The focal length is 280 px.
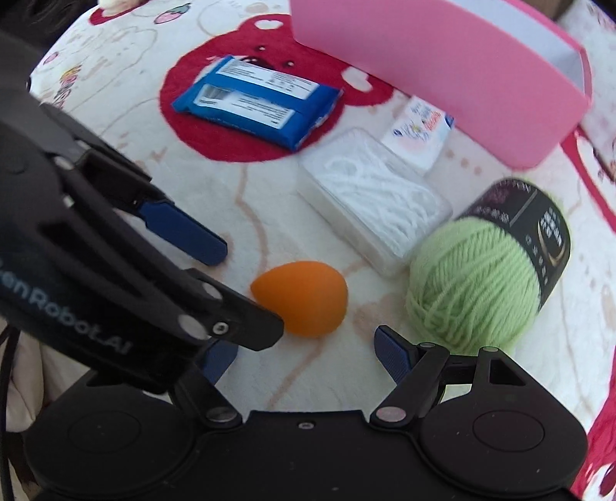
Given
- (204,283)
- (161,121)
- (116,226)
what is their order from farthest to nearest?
(161,121) → (204,283) → (116,226)

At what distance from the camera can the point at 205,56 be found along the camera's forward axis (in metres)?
0.247

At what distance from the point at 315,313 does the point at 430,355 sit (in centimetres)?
6.3

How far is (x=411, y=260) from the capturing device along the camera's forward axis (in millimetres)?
153

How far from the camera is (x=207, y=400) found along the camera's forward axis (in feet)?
0.199

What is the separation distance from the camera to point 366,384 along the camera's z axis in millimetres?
148

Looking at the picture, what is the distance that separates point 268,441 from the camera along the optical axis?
0.050m

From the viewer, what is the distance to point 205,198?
187 mm

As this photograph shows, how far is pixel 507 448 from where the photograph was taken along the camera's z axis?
0.037m

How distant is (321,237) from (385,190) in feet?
0.163

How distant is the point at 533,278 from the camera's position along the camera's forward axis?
0.100m

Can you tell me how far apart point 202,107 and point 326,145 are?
0.120m

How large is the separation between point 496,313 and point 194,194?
19.5 centimetres

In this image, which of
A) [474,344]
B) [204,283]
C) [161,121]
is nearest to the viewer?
[204,283]

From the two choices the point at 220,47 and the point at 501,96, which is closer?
the point at 501,96

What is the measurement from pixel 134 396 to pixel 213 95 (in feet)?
0.774

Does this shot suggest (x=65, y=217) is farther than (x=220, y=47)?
No

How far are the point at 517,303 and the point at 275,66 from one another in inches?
11.10

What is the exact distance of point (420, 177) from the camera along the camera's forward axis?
0.549 ft

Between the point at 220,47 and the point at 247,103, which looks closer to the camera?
the point at 247,103

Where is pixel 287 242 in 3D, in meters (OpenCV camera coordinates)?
(-0.011, -0.015, 0.177)

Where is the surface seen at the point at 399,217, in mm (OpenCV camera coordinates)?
(55, -29, 160)

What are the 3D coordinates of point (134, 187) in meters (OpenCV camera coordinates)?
(-0.085, -0.040, 0.122)
